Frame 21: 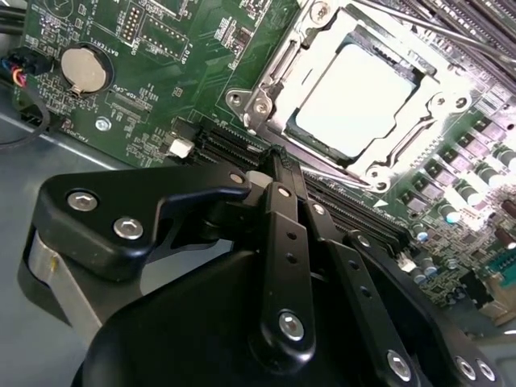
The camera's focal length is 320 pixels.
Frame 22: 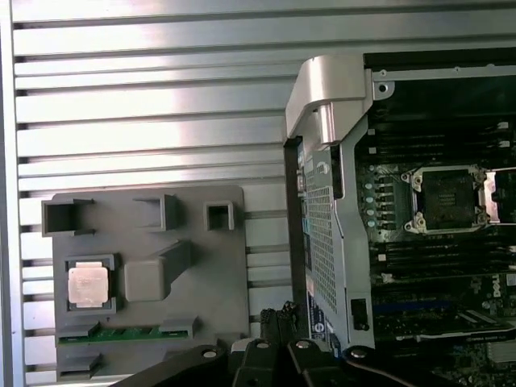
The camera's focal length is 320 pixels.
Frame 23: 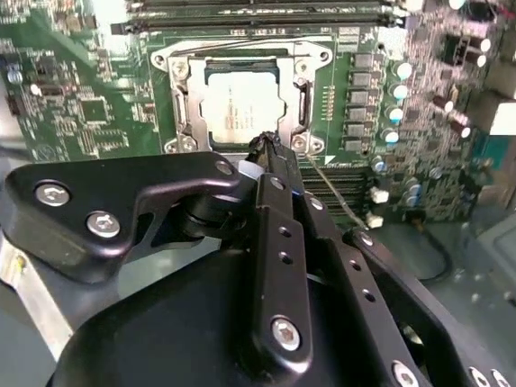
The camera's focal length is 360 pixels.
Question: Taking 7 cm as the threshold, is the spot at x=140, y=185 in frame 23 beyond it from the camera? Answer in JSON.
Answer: {"result": true}

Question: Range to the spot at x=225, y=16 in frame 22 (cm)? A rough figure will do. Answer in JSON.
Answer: {"result_cm": 38}

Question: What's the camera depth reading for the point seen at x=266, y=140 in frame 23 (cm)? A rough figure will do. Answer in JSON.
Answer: {"result_cm": 16}

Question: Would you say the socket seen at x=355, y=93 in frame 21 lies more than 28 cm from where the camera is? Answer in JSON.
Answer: {"result": false}

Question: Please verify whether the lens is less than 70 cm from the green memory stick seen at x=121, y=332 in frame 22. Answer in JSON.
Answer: {"result": true}

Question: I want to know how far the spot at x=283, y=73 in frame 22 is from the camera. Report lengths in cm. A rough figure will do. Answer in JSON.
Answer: {"result_cm": 38}

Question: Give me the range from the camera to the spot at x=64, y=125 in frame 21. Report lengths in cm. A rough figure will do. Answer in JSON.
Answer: {"result_cm": 17}

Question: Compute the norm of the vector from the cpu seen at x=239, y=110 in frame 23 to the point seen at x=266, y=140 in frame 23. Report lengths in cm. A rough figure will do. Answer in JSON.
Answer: {"result_cm": 6}

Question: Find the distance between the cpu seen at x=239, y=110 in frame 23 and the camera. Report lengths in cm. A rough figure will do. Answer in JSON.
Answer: {"result_cm": 21}

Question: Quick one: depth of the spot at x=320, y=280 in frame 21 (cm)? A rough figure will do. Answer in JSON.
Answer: {"result_cm": 9}

